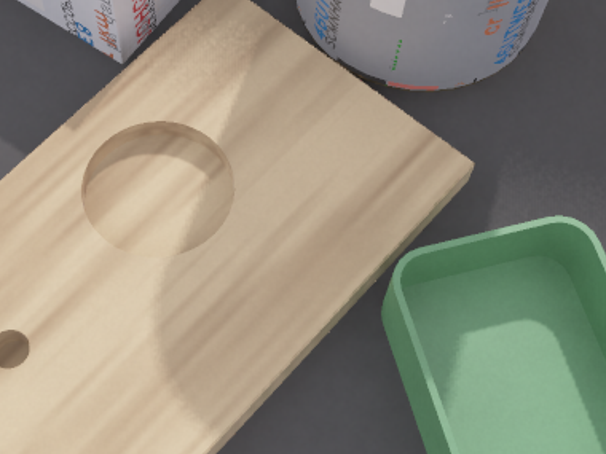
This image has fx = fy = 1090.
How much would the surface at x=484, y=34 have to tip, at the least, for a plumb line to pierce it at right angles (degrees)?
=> 90 degrees
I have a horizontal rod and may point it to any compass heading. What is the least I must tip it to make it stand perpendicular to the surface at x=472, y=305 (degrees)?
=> 90 degrees
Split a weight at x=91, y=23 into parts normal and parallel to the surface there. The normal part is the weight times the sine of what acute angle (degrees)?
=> 0 degrees
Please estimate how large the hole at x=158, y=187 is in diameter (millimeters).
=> 37 millimeters
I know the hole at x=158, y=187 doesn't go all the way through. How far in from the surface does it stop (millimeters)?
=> 7 millimeters
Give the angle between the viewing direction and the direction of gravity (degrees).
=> 26 degrees
